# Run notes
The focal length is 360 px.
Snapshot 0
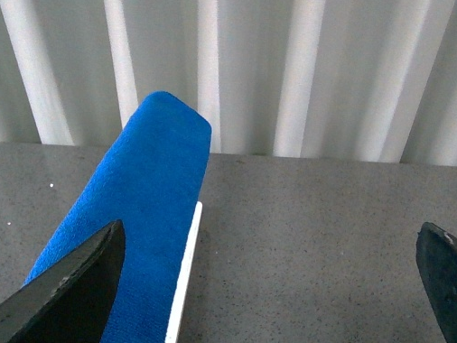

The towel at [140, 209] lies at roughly 31.2 cm from the camera.
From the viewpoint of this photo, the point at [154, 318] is 26.0 cm away.
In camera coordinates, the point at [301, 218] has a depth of 53.6 cm.
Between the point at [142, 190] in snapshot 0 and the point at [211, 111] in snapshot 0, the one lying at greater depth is the point at [211, 111] in snapshot 0.
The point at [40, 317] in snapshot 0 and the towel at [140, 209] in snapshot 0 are 24.9 cm apart.
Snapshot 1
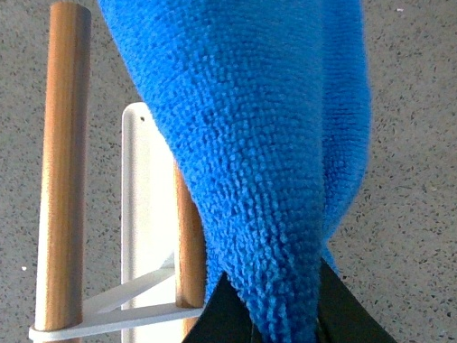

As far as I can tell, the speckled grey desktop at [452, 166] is 23.8 cm from the camera.
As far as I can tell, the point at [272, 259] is 6.8 cm from the camera.
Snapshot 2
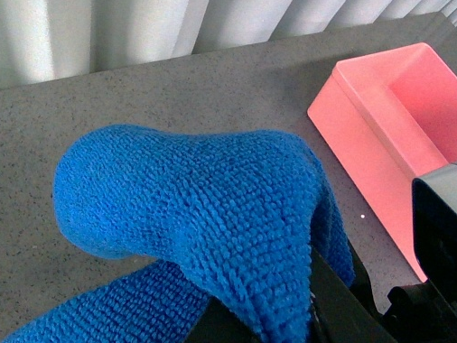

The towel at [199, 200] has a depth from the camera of 7.8 cm.
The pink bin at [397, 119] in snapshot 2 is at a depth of 63.8 cm.
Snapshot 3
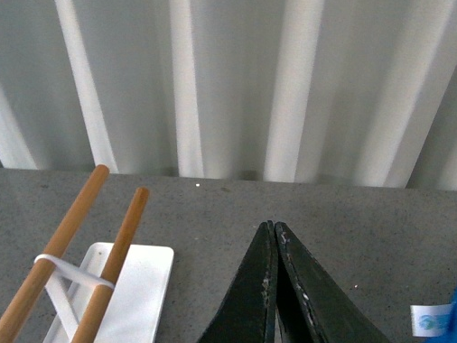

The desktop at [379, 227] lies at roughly 52.3 cm from the camera.
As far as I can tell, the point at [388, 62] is 49.5 cm from the camera.
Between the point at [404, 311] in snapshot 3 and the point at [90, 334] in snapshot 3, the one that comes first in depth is the point at [90, 334] in snapshot 3.
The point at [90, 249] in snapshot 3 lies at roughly 47.3 cm from the camera.
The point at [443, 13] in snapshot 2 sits 97.5 cm from the camera.
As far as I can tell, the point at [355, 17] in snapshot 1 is 15.5 cm from the camera.
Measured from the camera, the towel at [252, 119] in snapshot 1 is 7.4 cm away.
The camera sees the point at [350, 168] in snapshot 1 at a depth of 12.8 cm.
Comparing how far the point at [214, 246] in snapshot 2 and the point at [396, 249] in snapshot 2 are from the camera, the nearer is the point at [214, 246] in snapshot 2.
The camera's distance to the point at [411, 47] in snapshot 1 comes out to 25.4 cm.
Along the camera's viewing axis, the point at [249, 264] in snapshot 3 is 8.0 cm out.
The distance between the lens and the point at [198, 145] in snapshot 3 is 55.5 cm.
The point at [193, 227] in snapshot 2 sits 7.7 cm from the camera.
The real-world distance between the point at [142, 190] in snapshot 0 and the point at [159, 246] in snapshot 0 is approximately 5.6 cm.
